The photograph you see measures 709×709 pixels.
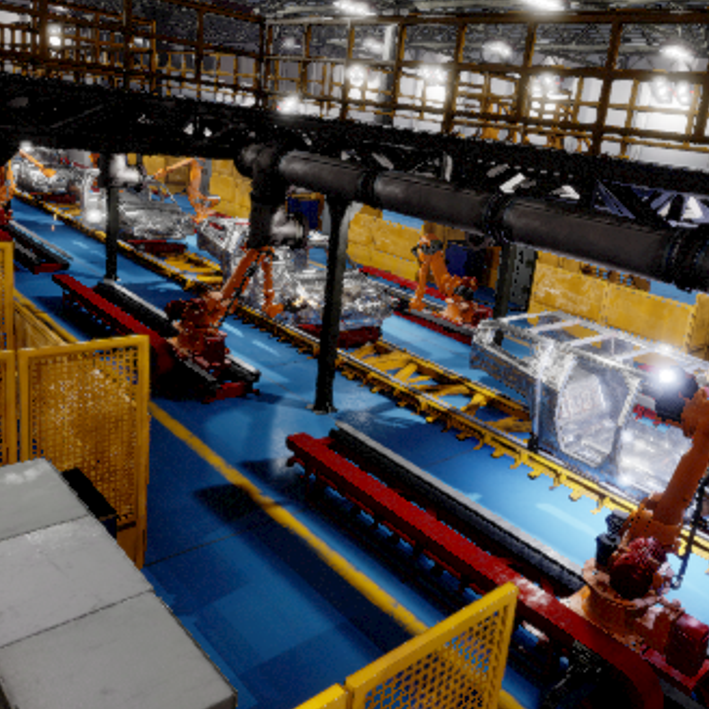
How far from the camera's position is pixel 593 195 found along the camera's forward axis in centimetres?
641

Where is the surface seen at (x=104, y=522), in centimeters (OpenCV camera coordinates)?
(-176, 119, 545)

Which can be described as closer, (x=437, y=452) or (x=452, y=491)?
(x=452, y=491)

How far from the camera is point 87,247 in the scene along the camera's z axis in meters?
19.4

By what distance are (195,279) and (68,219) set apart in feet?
26.7

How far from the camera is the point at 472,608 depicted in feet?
10.1

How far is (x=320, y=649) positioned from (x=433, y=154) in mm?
5315

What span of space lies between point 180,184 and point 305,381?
72.9 ft

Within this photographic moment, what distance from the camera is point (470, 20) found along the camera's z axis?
7242 millimetres

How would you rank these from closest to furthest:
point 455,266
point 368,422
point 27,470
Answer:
1. point 27,470
2. point 368,422
3. point 455,266

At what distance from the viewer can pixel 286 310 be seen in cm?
1225

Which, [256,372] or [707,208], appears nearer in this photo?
[707,208]

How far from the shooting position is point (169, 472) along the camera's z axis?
337 inches

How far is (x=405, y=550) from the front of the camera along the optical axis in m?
7.37

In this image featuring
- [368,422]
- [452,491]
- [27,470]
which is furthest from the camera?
[368,422]

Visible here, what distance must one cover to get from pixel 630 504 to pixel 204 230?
10443 millimetres

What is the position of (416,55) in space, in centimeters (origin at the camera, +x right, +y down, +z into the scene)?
(407, -1922, 4267)

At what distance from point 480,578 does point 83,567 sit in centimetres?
372

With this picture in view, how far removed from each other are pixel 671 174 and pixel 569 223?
3.26ft

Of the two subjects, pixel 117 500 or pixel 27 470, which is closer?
pixel 27 470

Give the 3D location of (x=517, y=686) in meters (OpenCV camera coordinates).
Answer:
(1.36, 2.66, 5.70)

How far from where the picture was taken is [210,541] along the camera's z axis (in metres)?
7.33

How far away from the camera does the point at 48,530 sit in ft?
11.6
